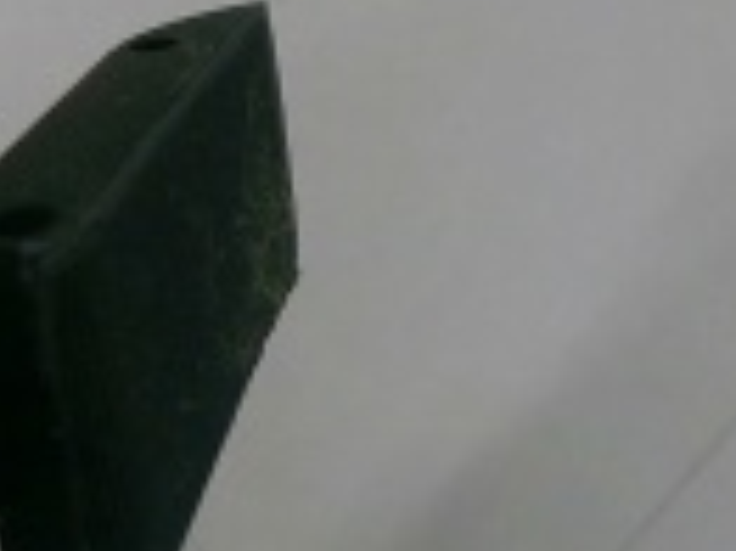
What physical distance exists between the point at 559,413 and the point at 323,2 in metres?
0.073

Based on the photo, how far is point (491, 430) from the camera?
14.7 centimetres

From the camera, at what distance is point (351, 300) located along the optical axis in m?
0.157

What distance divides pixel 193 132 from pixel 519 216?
76 mm

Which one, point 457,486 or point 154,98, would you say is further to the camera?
point 457,486

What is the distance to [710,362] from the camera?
5.91 inches

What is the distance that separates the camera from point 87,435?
0.270 feet

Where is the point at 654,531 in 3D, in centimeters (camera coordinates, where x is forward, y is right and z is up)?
(14.0, 3.3, -3.0)

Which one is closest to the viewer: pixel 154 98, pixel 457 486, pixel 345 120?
pixel 154 98

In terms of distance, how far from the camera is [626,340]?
15.2 centimetres

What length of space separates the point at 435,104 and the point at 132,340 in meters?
0.096

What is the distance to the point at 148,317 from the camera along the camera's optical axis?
8.7 centimetres

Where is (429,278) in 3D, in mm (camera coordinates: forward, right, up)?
(158, 8, 0)

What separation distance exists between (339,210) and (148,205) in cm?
7.9

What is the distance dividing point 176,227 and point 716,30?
0.113 meters

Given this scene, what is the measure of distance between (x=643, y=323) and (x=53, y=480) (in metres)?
0.089

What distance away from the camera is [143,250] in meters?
0.086

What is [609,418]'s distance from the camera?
0.483 ft

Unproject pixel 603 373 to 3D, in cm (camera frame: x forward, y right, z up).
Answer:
(15.0, 2.9, -1.2)

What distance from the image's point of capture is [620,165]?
0.544 feet

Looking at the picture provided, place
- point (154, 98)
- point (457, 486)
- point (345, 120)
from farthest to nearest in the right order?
point (345, 120) → point (457, 486) → point (154, 98)

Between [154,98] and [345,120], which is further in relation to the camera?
[345,120]
